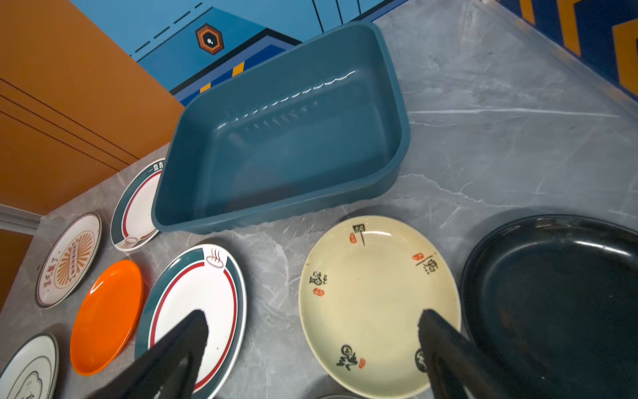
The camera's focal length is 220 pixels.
How far away from the viewer does the spot at pixel column 62, row 161 sit, in cm? Round it. Leave out the unit. 53
I need to know: is the spot at pixel column 116, row 89 nearer the camera than the spot at pixel column 478, row 150 is? Nope.
What distance is the spot at pixel column 528, row 126 from the camera at, in cm? Round it. Leave out the unit. 24
Could you estimate how far the spot at pixel column 68, row 256 is from the camera, in cm? Round it. Leave out the unit. 48
Distance, the spot at pixel column 116, row 89 to the spot at pixel column 478, row 150, in cm? Round it. Leave out the unit. 61
Straight-line distance, the spot at pixel column 406, row 238 to the spot at pixel column 62, row 161, in cm? Round it. Leave out the unit. 76
Checking: how far is the spot at pixel column 334, row 299 from my camera right now, in cm? Round it. Leave out the unit. 25
i need the depth for the spot at pixel column 406, row 238
I need it in cm. Round it. Leave out the unit. 23
